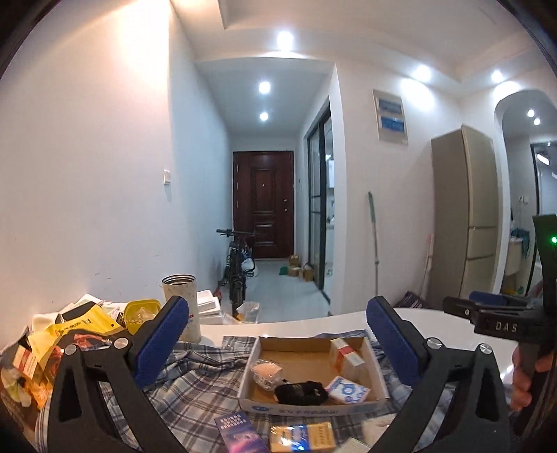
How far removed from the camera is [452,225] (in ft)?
4.520

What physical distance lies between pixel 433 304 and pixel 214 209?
272.3 centimetres

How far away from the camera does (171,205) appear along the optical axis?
133.4 cm

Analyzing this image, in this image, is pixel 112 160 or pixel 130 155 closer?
pixel 112 160

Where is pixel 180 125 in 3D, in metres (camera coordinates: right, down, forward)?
(-0.742, -0.831, 1.354)

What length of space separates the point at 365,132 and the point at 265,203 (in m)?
2.891

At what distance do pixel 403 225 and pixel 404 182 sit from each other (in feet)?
1.219

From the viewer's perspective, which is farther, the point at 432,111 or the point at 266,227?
the point at 266,227

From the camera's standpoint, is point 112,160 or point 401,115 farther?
point 401,115

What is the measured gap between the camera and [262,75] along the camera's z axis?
1765 millimetres

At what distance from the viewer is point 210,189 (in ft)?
7.915

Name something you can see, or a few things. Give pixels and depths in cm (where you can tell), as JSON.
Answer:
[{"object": "worktop", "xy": [299, 322], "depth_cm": 58.3}, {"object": "crumpled plaid shirt", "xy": [195, 390], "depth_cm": 29.7}, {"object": "purple box", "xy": [237, 432]}, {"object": "shallow cardboard tray", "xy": [378, 406], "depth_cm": 23.3}, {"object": "blue-and-yellow box", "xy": [301, 437]}, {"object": "tall white canister", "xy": [191, 323]}]

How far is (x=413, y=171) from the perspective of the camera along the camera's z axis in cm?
156.0

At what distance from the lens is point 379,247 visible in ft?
5.276

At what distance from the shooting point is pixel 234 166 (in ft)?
13.359

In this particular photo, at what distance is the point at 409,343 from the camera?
0.066 meters

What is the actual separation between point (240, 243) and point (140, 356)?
8.270 feet

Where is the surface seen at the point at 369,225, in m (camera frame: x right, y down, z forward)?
(0.717, -0.079, 1.585)
